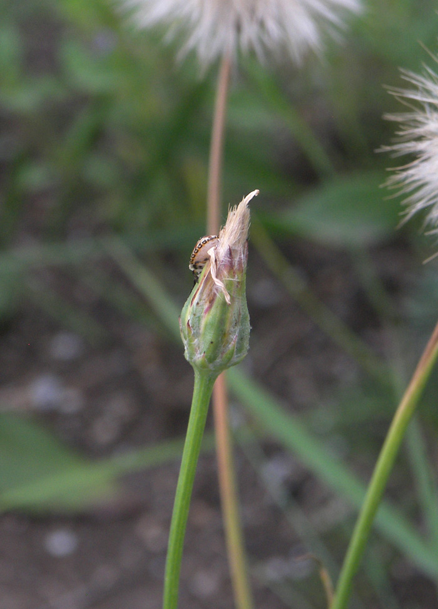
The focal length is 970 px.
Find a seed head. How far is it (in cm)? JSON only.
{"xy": [221, 299], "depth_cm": 12.7}
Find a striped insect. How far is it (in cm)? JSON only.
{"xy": [201, 254], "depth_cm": 13.5}
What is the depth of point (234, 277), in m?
0.125
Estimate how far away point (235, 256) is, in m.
0.125
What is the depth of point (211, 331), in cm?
12.8
